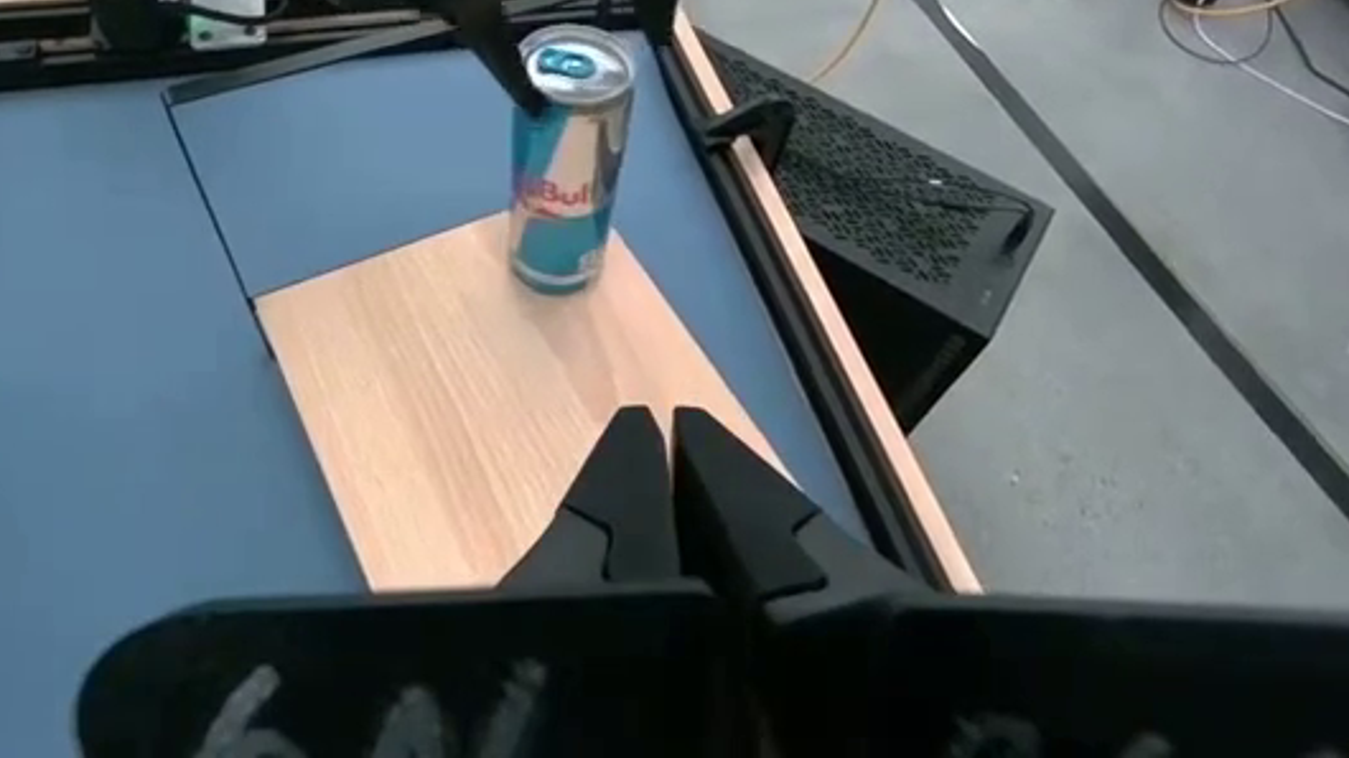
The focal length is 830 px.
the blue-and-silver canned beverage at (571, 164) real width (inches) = 1.9
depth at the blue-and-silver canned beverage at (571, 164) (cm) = 35.8
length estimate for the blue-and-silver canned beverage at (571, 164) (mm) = 130
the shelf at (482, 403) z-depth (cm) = 40.5
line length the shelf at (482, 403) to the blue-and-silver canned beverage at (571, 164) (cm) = 12.6
